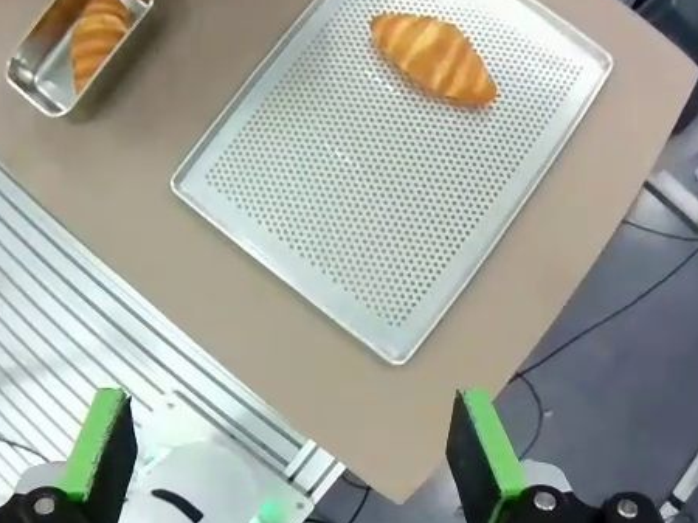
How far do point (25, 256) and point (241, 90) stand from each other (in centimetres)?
42.9

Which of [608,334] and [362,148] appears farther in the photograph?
[608,334]

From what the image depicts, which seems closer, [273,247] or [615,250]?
[273,247]

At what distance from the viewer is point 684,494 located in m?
1.340

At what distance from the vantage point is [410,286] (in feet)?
1.823

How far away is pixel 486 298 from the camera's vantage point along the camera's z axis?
55.3cm

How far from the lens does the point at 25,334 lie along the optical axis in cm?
72.3

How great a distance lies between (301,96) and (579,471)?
1.302 metres

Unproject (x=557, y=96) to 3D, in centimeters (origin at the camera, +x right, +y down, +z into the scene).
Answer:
(22.6, -17.2, 56.0)

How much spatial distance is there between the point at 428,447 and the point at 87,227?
0.438 metres

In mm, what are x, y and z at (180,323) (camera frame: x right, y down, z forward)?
(-175, 66, 571)

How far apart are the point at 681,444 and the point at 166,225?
4.981 ft

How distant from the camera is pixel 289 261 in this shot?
22.23 inches

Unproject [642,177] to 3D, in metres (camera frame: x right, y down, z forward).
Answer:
(0.320, -0.087, 0.551)

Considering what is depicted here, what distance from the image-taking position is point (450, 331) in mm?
552

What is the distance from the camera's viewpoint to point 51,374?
2.355 feet

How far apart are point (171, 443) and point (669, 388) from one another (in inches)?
52.71

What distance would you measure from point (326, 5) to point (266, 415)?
49.7 cm

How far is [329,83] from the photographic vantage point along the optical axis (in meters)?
0.576

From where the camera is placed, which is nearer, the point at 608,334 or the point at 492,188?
the point at 492,188

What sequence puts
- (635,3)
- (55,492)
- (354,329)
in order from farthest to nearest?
1. (635,3)
2. (354,329)
3. (55,492)

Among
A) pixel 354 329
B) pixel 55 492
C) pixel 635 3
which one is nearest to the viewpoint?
pixel 55 492

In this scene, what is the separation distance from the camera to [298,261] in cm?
56.4
